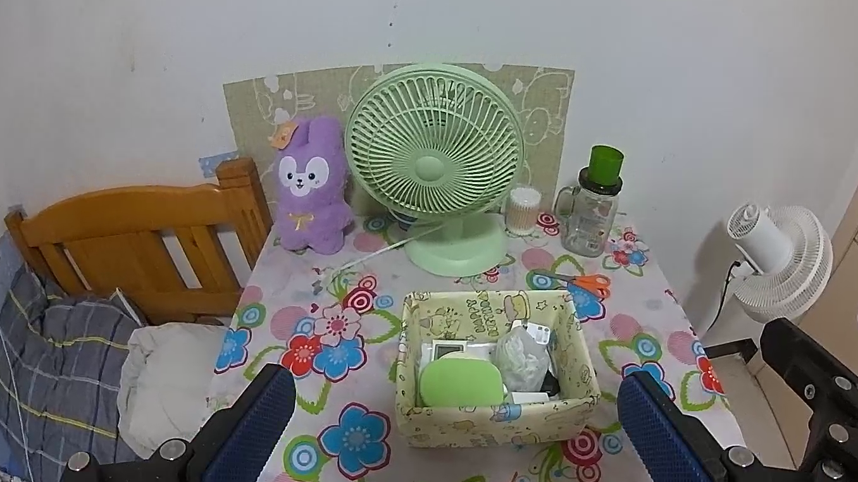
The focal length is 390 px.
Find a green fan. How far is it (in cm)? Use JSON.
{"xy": [433, 140], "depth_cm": 41.4}
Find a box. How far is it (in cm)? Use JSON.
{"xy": [468, 315], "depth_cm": 46.4}
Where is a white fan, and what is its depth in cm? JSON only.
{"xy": [788, 249], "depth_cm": 62.2}
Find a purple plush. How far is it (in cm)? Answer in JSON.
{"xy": [314, 215], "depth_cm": 60.2}
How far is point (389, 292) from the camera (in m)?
0.584
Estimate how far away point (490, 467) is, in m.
0.382
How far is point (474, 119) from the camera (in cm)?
40.3
